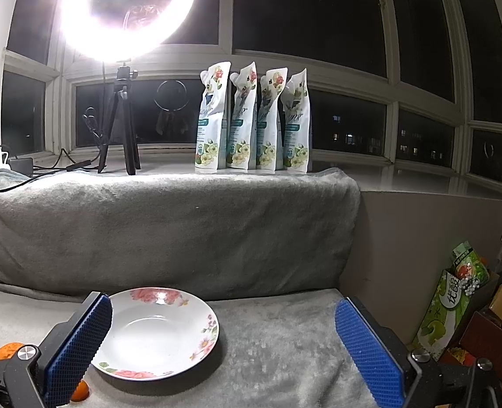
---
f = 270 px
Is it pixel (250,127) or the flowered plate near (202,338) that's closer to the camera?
flowered plate near (202,338)
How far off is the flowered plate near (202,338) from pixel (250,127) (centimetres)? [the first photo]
40.0
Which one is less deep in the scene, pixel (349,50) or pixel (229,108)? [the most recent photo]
pixel (229,108)
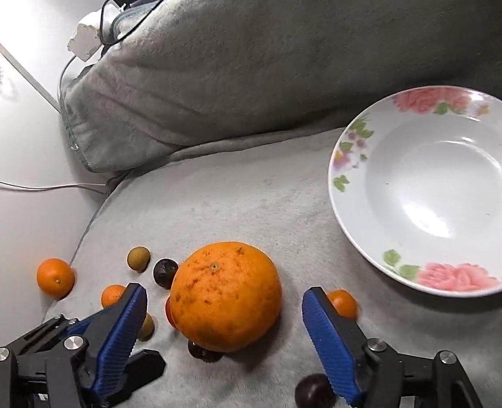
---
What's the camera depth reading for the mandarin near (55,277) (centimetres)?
31.4
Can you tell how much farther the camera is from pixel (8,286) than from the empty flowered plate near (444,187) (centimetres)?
13.3
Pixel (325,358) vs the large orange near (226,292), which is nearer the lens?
pixel (325,358)
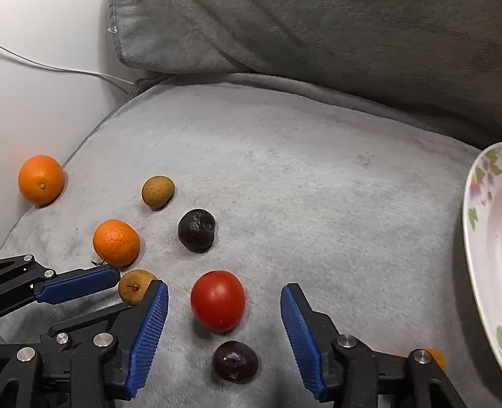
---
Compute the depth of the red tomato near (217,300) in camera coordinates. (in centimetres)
12.8
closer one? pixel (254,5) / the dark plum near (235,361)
dark plum near (235,361)
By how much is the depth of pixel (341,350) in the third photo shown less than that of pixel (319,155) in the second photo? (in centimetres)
17.7
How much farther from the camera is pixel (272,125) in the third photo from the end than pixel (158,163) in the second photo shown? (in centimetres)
13.0
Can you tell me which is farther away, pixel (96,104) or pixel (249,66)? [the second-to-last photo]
pixel (96,104)
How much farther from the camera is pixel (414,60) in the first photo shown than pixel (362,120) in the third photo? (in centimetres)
98.9
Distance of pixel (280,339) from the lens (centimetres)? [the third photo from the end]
33.0
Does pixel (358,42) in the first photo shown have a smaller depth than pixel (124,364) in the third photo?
Nope.
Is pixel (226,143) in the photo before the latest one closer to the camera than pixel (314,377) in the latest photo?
Nope.
